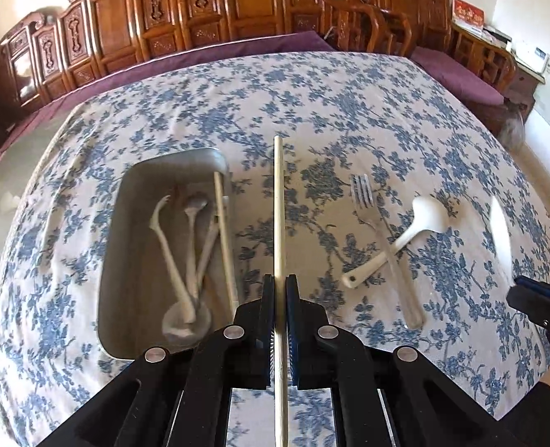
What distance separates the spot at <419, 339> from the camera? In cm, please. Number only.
19.3
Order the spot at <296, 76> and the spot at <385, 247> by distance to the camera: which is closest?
spot at <385, 247>
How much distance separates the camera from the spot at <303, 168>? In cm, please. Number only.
31.2
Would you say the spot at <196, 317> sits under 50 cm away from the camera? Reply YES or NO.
YES
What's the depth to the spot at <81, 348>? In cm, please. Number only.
19.0
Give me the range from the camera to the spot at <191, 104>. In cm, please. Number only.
41.9
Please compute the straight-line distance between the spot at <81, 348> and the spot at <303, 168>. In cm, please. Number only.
34.4
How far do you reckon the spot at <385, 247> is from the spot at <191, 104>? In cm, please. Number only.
40.5
